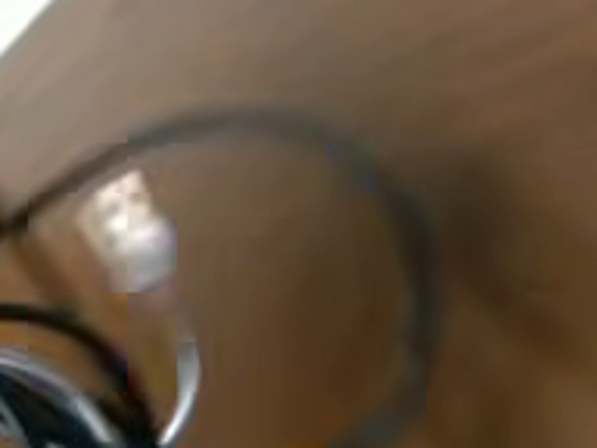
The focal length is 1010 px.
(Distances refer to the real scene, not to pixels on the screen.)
From the spot at pixel 483,353 to the spot at pixel 125,79 it is 0.354 meters.
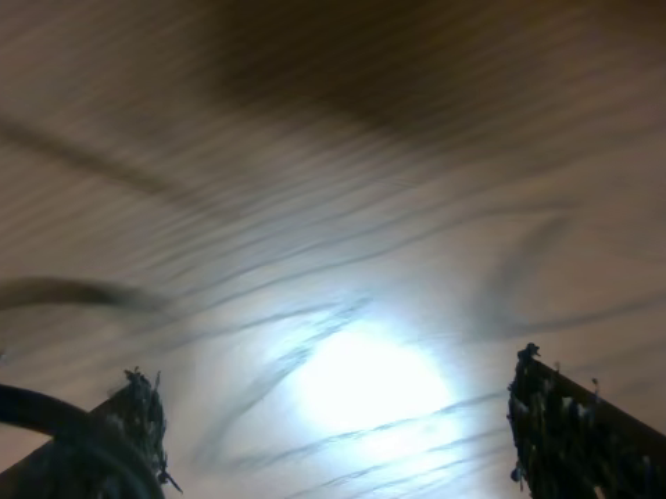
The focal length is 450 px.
From the spot at pixel 469,228 to the spot at pixel 70,135 it is 0.157 meters.
